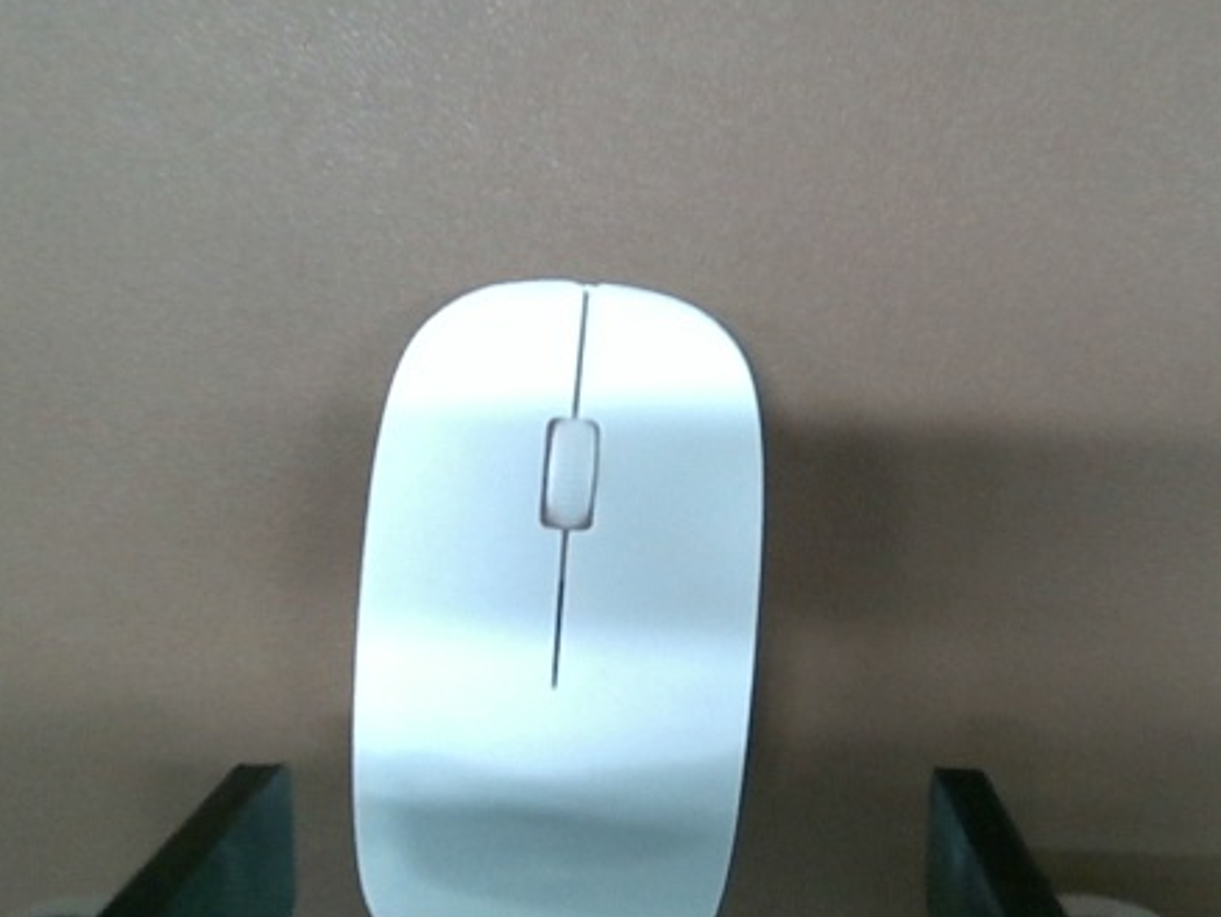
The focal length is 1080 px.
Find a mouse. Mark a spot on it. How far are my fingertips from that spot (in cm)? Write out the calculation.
Where the fingertips would meet: pixel (612, 794), depth ≈ 16.4 cm
Mouse: pixel (556, 617), depth ≈ 15.2 cm
Forward = object depth - fingertip depth = 15.2 - 16.4 = -1.2 cm
Right of the fingertips ≈ -0.7 cm
Down from the fingertips ≈ -3.0 cm
Total distance = sqrt(forward^2 + right^2 + down^2) = sqrt((-1.2)^2 + (-0.7)^2 + (-3.0)^2) = 3.3 cm
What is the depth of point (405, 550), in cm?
15.2
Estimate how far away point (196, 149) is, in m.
0.167
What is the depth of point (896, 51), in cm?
17.0
